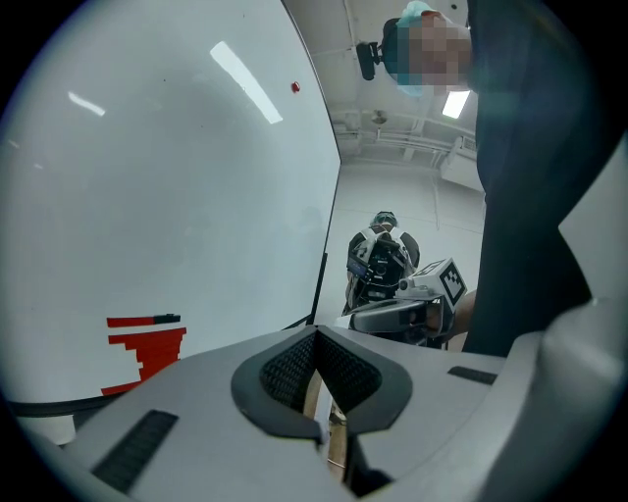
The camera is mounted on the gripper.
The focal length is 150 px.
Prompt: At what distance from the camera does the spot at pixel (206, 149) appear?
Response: Around 0.18m

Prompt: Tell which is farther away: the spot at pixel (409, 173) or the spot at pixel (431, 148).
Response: The spot at pixel (409, 173)

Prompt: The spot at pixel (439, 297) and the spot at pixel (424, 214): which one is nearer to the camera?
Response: The spot at pixel (439, 297)

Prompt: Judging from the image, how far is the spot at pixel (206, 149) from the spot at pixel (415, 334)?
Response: Around 0.43m

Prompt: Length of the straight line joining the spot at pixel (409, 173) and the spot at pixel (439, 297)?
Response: Around 2.93m

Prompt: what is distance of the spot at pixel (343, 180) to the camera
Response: Around 2.37m

